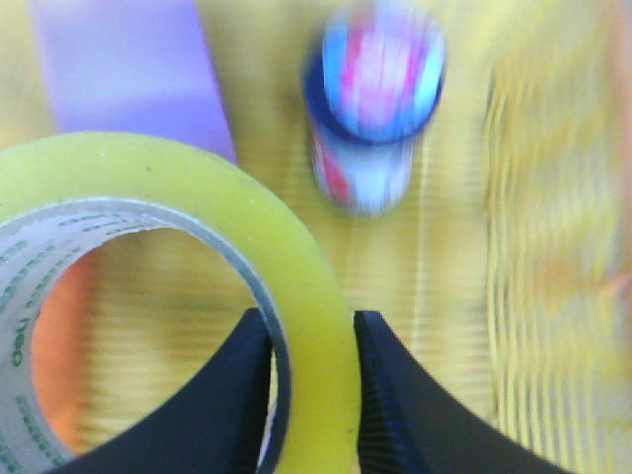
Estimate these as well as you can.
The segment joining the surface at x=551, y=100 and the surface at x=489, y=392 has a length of 13.8 cm.
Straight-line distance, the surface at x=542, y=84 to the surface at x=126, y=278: 22.3 cm.
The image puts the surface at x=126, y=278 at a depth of 25.0 cm.
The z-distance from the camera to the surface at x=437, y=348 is 23.7 cm.
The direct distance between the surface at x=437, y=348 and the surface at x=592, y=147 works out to 11.2 cm.
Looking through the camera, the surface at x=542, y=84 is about 22.7 cm away.
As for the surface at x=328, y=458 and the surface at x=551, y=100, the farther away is the surface at x=551, y=100.
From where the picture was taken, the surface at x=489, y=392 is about 23.0 cm away.
